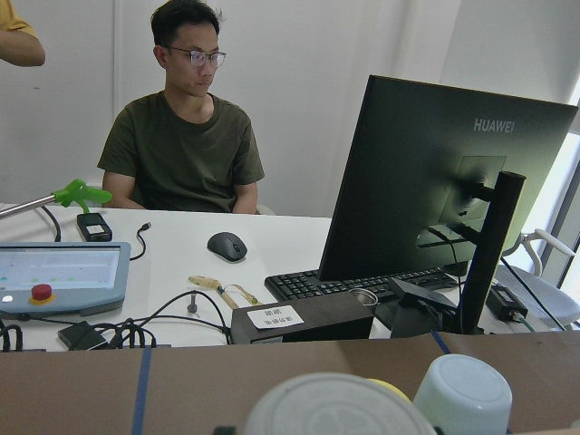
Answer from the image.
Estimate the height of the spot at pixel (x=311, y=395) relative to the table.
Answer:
Roughly 237 millimeters
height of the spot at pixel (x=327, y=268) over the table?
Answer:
Roughly 58 millimeters
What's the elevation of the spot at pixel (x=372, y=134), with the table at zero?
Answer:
Roughly 272 millimeters
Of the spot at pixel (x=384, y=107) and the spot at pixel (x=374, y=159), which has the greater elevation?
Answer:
The spot at pixel (x=384, y=107)
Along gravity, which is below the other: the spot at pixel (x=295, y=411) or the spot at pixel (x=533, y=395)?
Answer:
The spot at pixel (x=533, y=395)
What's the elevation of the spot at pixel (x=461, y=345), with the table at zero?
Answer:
Roughly 0 millimeters
